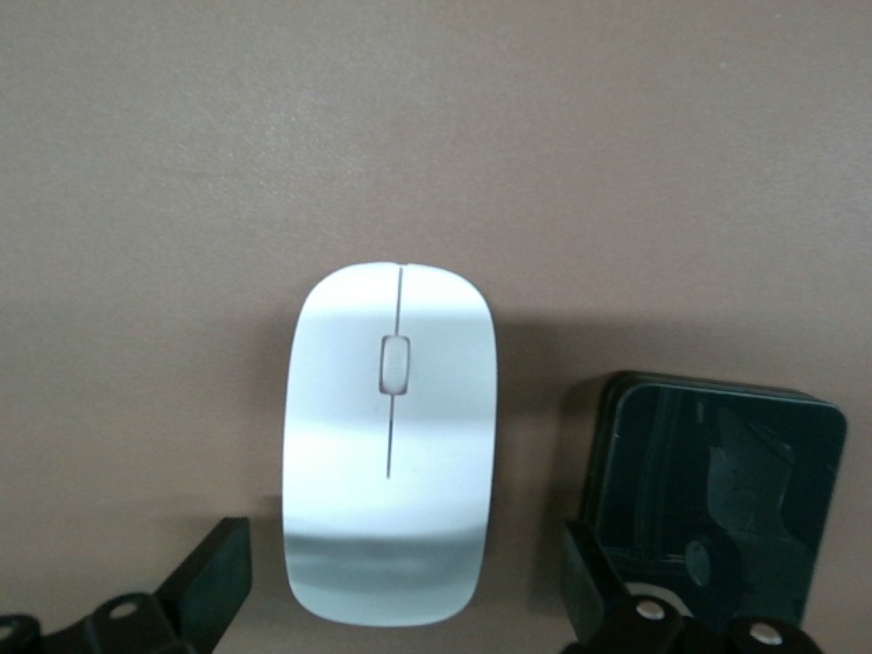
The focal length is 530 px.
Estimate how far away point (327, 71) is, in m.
0.146
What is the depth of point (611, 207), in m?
0.156
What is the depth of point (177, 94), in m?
0.145
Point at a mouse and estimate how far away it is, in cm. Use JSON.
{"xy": [391, 408], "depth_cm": 14.4}
